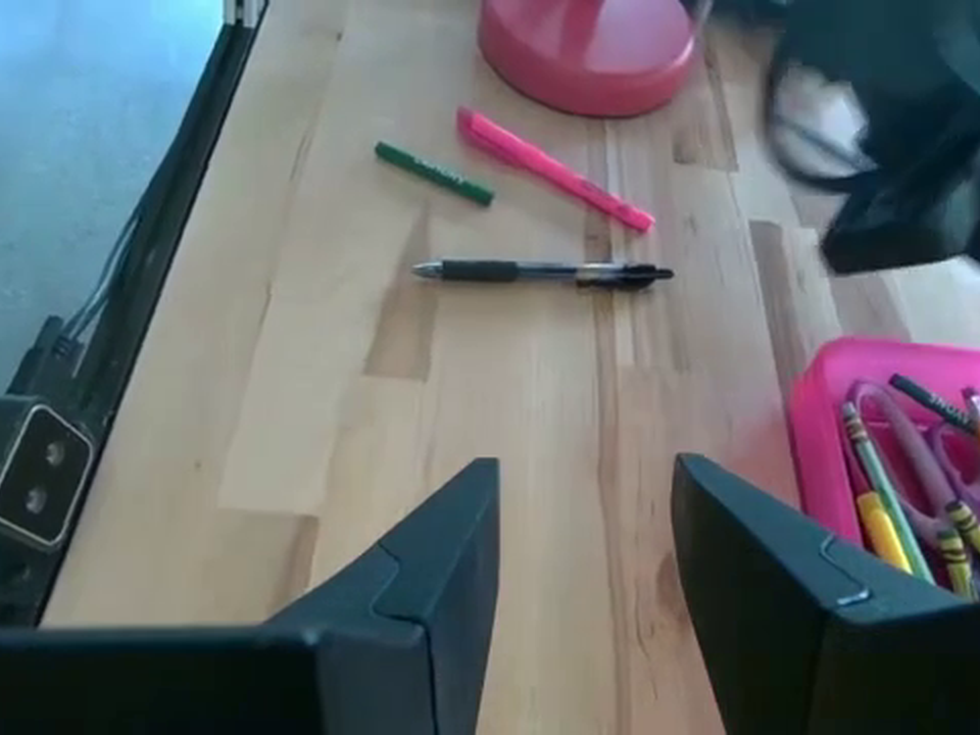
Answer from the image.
**How far must the arm move sideways so the gripper is aligned with the purple-handled scissors at (927, 460)?
A: 18.8 centimeters to the right
B: 18.8 centimeters to the left**
A

